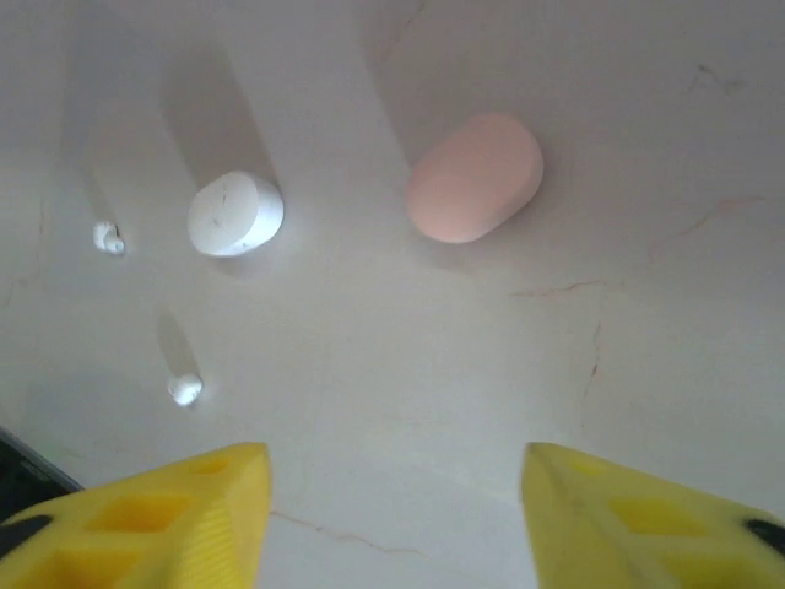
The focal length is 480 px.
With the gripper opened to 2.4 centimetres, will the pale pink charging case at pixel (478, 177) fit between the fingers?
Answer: No.
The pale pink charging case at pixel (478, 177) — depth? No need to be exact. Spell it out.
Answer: Twenty centimetres.
